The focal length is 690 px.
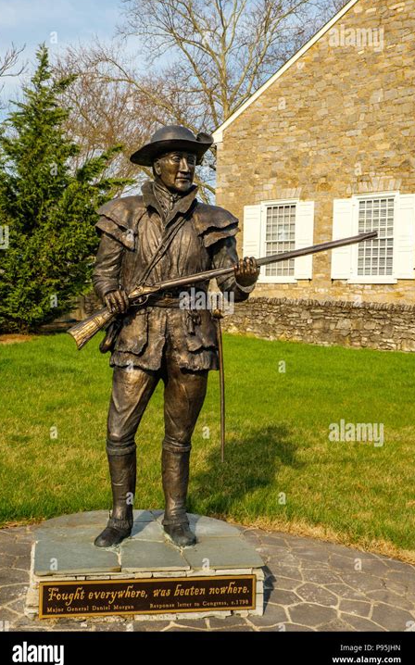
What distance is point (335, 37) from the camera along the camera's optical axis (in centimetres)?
1815

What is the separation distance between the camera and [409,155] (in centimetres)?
1693

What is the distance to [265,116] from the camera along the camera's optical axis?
1936 centimetres

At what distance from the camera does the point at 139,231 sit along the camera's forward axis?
14.9 ft

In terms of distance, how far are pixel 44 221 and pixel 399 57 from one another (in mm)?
9779

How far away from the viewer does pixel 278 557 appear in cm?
534

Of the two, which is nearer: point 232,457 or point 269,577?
point 269,577

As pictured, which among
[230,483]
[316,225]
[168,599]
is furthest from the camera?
[316,225]

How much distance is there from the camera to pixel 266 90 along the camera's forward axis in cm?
1926

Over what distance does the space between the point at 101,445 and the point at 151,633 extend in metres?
4.30

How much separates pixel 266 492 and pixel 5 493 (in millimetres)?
2493

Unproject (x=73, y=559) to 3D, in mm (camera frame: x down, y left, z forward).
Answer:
(1392, 820, 4210)

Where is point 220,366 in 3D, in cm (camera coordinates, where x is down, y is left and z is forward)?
(23, -9, 463)

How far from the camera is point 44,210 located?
17088 millimetres

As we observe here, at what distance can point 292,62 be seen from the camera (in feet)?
61.8

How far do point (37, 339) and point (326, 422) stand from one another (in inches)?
351

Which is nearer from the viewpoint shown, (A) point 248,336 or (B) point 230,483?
(B) point 230,483

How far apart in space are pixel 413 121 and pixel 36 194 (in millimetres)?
9443

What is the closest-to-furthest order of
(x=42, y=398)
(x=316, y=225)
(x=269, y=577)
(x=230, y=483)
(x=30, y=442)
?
(x=269, y=577) → (x=230, y=483) → (x=30, y=442) → (x=42, y=398) → (x=316, y=225)

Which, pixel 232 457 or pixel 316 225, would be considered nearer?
pixel 232 457

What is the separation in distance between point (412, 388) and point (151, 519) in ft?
26.2

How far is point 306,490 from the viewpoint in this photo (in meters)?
6.85

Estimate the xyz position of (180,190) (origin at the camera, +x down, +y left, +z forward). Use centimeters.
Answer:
(-95, 18, 455)
